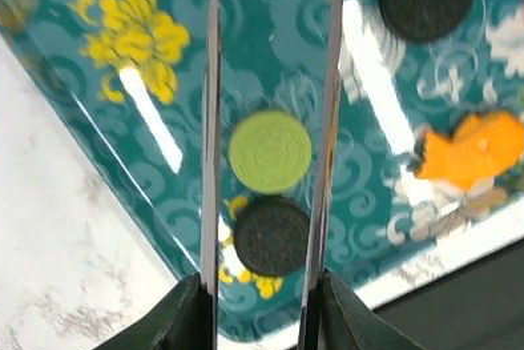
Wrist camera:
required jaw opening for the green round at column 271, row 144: 4 cm
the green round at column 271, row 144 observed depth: 28 cm
